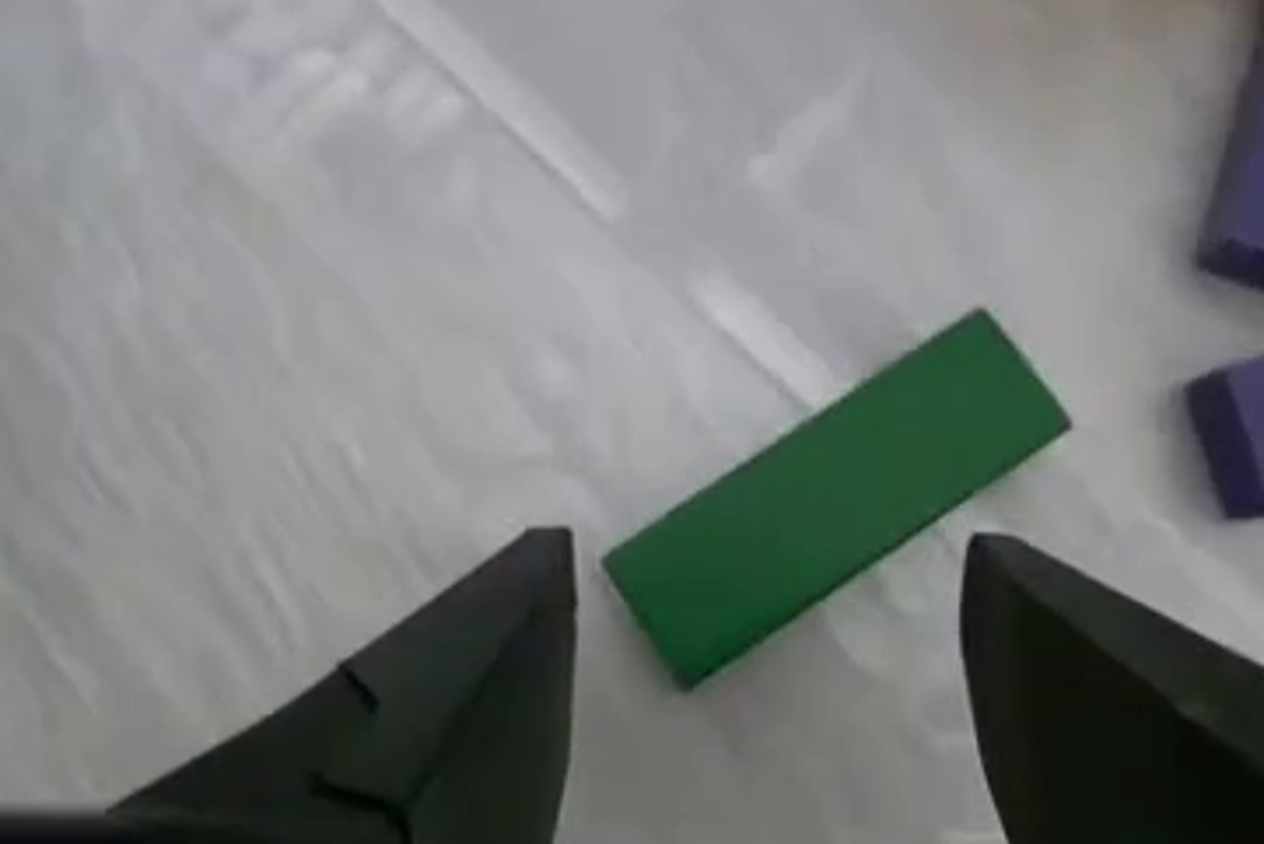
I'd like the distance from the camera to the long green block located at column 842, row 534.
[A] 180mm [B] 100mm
[A]

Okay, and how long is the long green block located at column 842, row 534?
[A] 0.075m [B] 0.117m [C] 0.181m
[A]

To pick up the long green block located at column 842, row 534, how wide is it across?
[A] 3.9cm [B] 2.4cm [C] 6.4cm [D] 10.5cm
[B]

